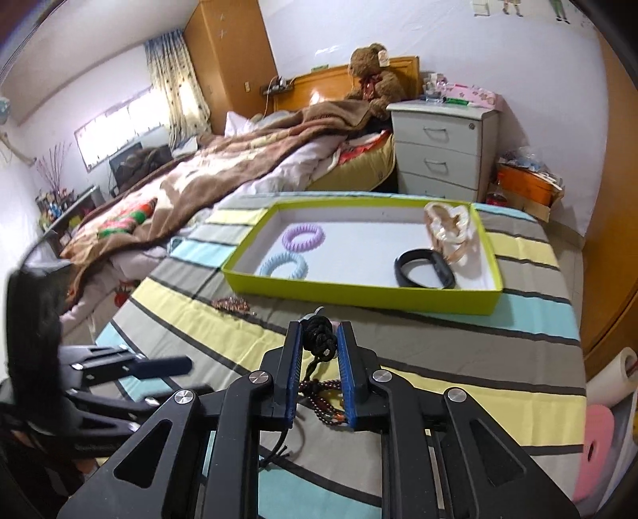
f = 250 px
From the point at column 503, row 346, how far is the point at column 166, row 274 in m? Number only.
0.445
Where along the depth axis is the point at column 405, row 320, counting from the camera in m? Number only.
0.205
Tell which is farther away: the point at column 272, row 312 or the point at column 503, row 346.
point at column 272, row 312
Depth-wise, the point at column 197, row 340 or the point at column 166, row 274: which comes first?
point at column 197, row 340
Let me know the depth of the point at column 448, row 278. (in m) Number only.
0.204
